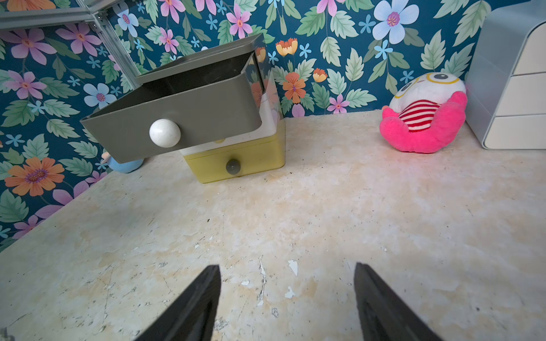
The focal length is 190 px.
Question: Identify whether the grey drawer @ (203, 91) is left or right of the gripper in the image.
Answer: It's left for the grey drawer @ (203, 91).

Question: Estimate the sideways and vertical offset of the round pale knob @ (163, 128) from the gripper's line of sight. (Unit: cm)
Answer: Go 12.7 cm to the left and 3.1 cm up.

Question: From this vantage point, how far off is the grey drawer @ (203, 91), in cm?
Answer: Around 19.6 cm.

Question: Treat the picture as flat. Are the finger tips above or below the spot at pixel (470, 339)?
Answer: The finger tips appear above the spot at pixel (470, 339) in the picture.

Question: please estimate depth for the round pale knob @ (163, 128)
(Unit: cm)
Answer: Looks like 20.2 cm.

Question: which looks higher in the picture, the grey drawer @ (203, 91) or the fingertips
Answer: In the picture, the grey drawer @ (203, 91) appears higher than the fingertips.

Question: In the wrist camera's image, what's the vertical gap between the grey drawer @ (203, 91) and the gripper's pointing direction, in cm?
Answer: Go 6.4 cm up.

